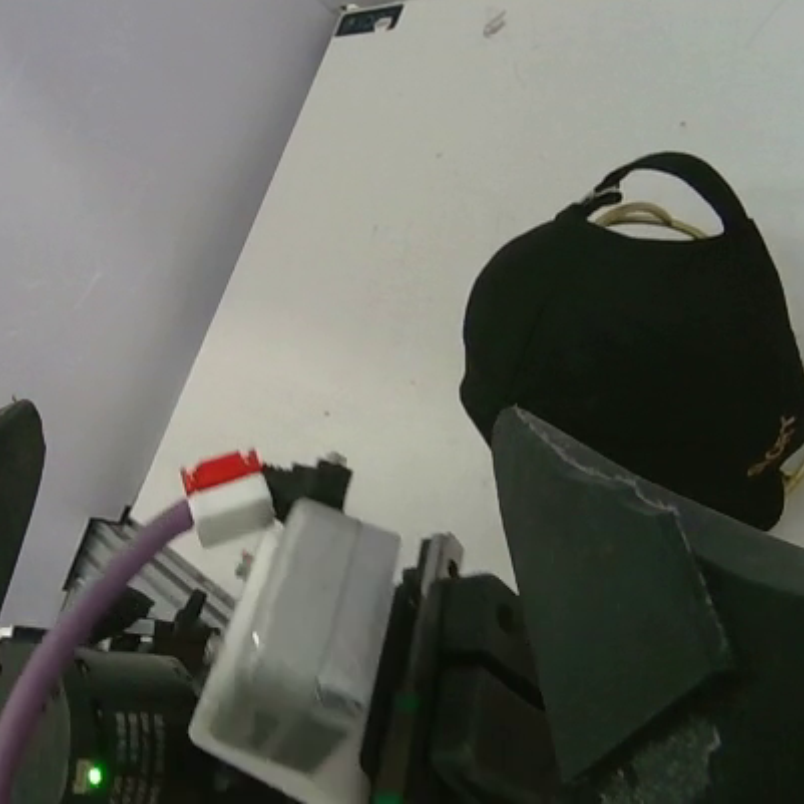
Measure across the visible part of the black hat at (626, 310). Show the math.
True span ≈ 15.7 cm
Edge pixels: (488, 267), (803, 366)
Span in the image = sqrt((803 - 488)^2 + (366 - 267)^2) = 330 px
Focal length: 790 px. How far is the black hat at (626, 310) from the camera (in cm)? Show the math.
Depth = focal length * true span / span in the image = 790 * 15.7 / 330 = 37.6 cm
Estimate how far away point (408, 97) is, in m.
0.88
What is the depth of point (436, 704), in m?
0.18
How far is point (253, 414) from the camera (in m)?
0.88
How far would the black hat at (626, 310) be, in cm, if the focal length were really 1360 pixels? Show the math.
Depth = focal length * true span / span in the image = 1360 * 15.7 / 330 = 64.7 cm
